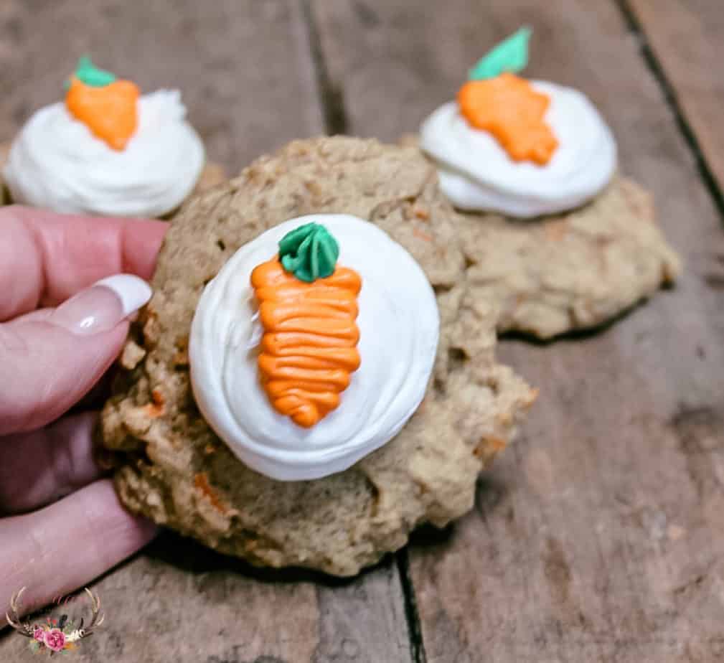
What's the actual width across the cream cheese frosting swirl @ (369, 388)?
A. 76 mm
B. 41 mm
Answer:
B. 41 mm
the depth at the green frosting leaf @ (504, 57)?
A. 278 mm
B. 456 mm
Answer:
A. 278 mm
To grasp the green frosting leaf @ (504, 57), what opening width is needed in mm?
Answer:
7 mm.
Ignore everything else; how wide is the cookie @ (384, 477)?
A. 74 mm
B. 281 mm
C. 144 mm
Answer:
A. 74 mm
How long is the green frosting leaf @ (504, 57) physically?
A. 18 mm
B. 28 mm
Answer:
A. 18 mm
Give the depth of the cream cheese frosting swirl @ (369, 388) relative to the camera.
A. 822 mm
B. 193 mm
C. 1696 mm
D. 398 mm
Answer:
B. 193 mm
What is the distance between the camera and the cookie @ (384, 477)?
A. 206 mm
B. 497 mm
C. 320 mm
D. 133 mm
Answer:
A. 206 mm
